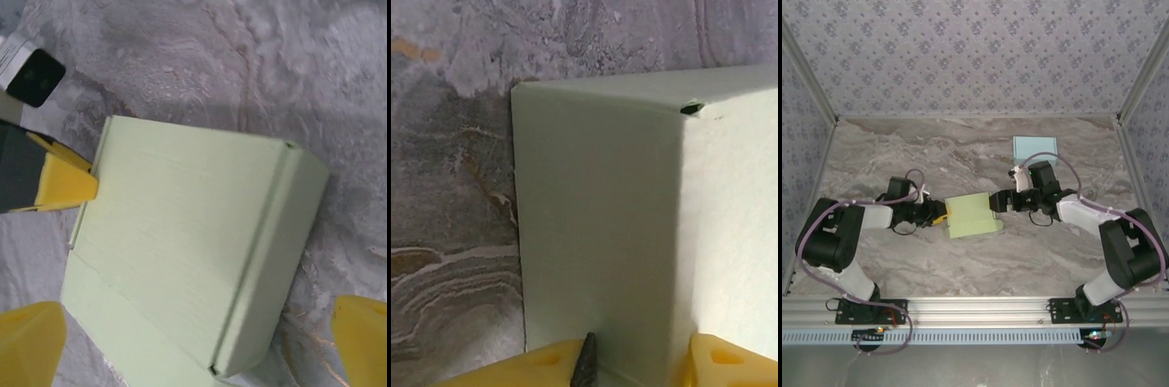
In the end effector's frame, what's the up/down move from the current aim to the paper box at pixel (598, 207)?
[1] down: 4 cm
[2] up: 4 cm
2
Quick one: depth of the paper box at pixel (598, 207)?
[1] 17 cm
[2] 8 cm
2
